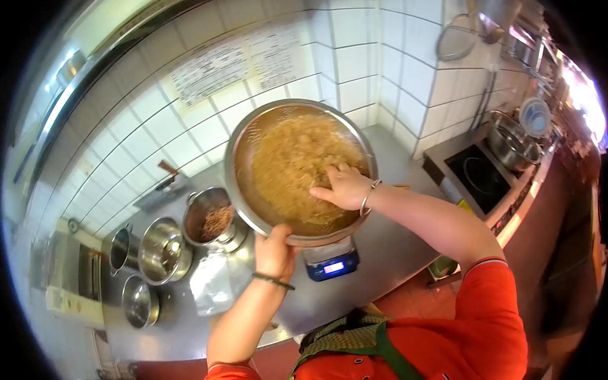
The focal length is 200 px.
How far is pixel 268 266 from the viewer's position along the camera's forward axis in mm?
264

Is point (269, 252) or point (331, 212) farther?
point (331, 212)

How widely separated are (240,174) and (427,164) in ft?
2.630

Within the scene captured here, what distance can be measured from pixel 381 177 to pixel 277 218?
23.53 inches

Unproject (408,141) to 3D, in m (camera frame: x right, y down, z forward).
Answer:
(0.427, -0.205, 0.728)

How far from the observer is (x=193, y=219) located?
2.085 ft

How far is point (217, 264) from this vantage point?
59.1 centimetres

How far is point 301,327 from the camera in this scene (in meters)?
0.499

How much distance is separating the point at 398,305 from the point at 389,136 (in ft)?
3.759

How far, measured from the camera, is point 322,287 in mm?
536

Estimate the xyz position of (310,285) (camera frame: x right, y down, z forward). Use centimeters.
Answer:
(1.8, 27.6, 53.5)

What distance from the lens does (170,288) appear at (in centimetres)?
58.4

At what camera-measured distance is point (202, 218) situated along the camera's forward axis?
2.241 ft

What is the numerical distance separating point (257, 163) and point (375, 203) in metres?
0.239

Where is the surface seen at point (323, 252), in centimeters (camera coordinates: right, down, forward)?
(5.4, 17.8, 55.2)

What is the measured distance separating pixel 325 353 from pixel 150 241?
830 millimetres

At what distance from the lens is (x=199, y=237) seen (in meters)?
0.654

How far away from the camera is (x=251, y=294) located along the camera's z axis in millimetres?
251

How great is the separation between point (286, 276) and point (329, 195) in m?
0.149

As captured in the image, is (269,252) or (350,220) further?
(350,220)
